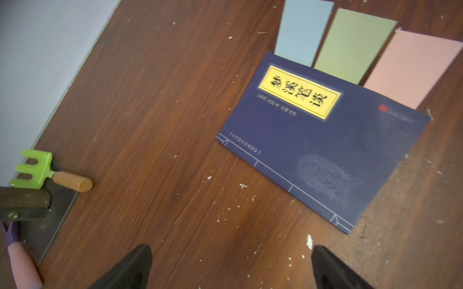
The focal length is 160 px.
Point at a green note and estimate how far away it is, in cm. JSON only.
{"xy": [359, 32], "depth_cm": 20.2}
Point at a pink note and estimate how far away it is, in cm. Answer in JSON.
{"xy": [417, 57], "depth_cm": 17.9}
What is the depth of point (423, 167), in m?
0.16
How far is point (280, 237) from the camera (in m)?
0.18
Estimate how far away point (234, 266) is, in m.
0.19
